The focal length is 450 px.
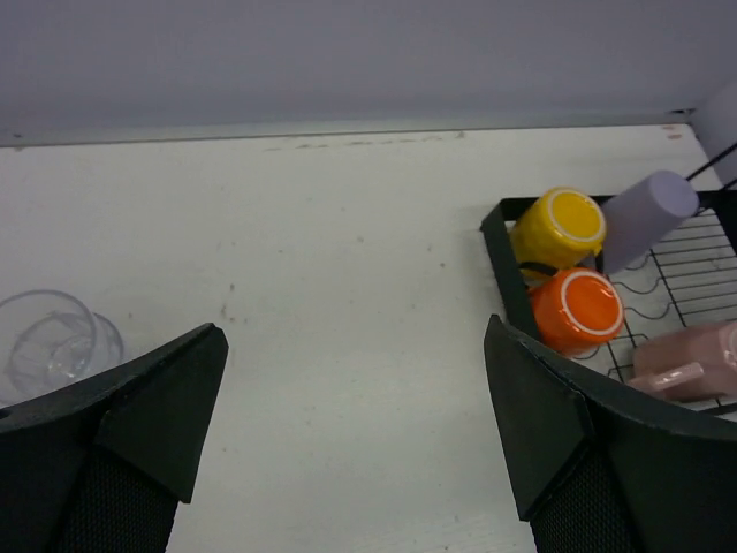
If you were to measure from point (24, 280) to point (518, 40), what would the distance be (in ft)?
2.093

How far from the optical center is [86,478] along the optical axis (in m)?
0.079

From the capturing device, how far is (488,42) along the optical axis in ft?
1.850

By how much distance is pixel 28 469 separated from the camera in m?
0.066

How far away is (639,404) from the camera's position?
0.080 meters

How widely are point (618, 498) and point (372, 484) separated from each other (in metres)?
0.417

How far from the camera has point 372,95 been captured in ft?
1.988

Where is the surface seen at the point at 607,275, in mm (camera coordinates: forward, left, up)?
(593, -308, 5)

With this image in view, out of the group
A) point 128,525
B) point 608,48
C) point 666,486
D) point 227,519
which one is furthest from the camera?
point 608,48

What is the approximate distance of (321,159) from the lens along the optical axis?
1.944 ft

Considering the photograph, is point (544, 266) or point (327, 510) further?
point (544, 266)

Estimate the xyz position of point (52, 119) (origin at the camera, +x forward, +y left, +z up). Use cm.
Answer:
(53.0, 38.6, 19.2)

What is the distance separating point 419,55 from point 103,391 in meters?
0.573

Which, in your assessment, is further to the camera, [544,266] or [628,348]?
[628,348]

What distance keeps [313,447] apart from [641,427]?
42.8cm

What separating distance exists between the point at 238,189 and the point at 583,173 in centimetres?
50.6

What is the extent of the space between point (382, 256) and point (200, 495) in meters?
0.321

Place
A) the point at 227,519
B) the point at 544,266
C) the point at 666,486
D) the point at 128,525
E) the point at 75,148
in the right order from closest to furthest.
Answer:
the point at 666,486 < the point at 128,525 < the point at 227,519 < the point at 544,266 < the point at 75,148

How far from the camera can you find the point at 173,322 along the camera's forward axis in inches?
18.67

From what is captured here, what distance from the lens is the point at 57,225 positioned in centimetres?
48.8

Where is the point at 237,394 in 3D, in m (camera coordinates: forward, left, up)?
(0.460, 0.142, -0.118)

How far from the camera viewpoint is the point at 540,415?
104 mm
